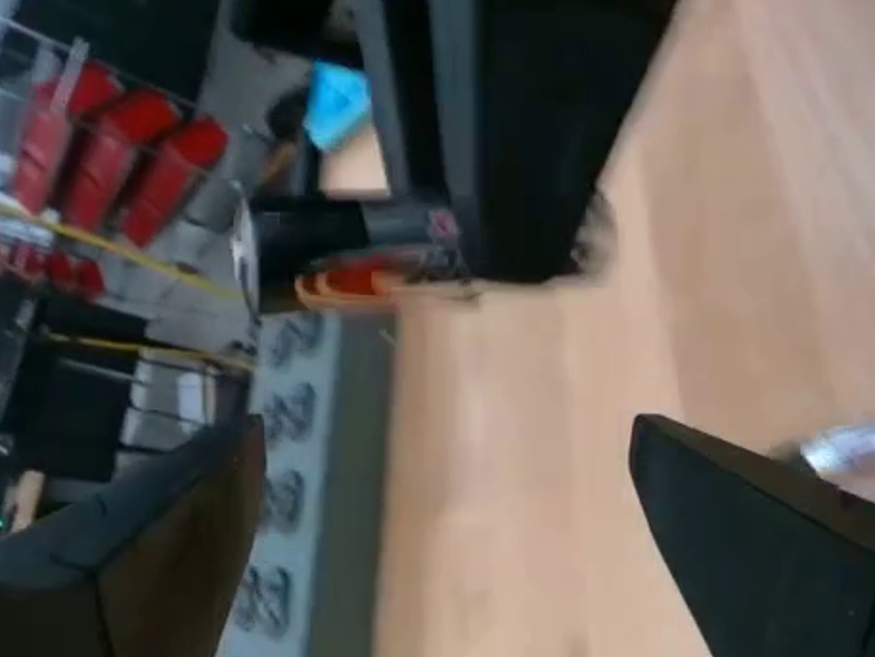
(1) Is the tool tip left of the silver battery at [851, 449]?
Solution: Yes.
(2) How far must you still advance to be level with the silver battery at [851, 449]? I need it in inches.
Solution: 1.7 inches.
